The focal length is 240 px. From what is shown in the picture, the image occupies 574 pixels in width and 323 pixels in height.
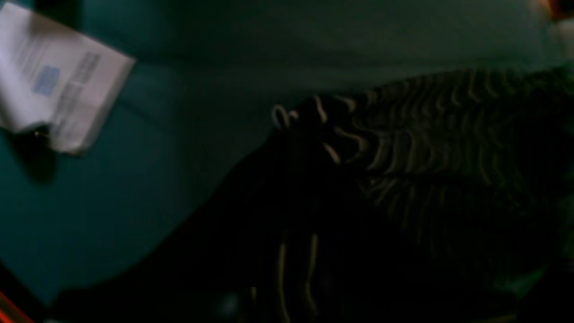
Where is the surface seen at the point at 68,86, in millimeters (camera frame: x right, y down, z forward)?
(-131, -45, 141)

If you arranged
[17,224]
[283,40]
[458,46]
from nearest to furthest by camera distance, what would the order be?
[17,224]
[283,40]
[458,46]

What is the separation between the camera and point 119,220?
157 millimetres

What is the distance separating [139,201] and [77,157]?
0.04 m

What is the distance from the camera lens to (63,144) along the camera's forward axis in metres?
0.14

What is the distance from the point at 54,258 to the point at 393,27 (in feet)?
1.08

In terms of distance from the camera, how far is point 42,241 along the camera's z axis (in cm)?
14.0

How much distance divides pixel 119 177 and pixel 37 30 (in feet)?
0.31

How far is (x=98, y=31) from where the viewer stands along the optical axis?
14.8 centimetres

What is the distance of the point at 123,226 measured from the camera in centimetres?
15.8

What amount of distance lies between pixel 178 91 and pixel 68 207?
9.8 centimetres

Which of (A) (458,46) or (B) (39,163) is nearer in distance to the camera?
(B) (39,163)

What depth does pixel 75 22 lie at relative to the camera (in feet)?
0.47

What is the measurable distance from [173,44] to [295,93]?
0.10m

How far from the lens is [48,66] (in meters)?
0.14

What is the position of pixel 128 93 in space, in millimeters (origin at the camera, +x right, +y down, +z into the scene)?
(-106, -45, 157)

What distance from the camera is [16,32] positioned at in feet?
0.43

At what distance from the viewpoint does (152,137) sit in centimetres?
16.4

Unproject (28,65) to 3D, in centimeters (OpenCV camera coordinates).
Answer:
(-14.7, -5.5, 13.3)

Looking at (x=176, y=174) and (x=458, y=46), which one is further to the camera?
(x=458, y=46)

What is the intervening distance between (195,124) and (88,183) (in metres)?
0.07

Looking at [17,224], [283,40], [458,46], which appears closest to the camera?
[17,224]

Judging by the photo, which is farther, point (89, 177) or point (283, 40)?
point (283, 40)
